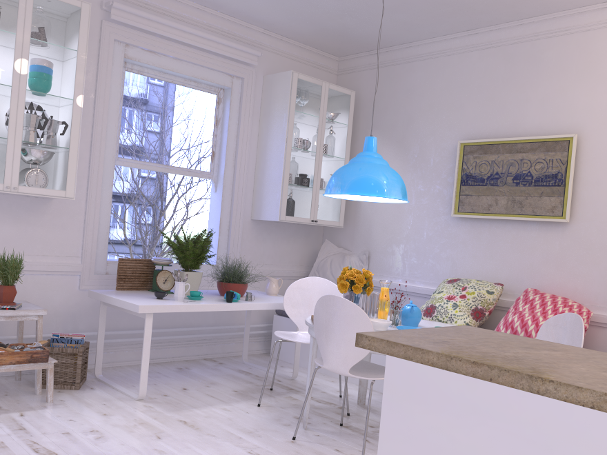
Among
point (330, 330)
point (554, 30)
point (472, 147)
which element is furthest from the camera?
point (472, 147)

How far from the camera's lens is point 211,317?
5.35 meters

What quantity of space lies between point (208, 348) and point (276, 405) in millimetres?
1462

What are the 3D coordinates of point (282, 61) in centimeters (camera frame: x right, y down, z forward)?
(-20, -155, 575)

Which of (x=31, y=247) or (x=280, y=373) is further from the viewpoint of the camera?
(x=280, y=373)

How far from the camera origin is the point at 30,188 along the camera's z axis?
12.7 ft

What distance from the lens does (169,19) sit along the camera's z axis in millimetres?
4923

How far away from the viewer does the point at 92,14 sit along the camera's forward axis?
4.49m

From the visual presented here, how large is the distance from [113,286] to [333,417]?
2003mm

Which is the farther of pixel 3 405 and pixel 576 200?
pixel 576 200

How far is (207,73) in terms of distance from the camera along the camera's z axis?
524 centimetres

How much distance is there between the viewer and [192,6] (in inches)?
197

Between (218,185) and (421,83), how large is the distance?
2.02 metres

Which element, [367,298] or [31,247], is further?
[31,247]

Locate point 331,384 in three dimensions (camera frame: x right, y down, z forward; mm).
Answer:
(217, 1220, 4727)

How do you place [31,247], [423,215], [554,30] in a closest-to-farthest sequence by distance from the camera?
[31,247]
[554,30]
[423,215]

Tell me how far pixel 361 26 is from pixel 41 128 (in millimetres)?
2733

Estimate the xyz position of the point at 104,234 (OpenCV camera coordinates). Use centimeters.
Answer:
(-152, 5, 468)

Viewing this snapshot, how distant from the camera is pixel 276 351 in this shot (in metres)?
5.50

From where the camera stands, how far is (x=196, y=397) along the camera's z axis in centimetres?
403

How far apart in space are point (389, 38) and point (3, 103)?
3.23 m

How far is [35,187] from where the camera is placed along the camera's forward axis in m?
3.89

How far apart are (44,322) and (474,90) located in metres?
3.80
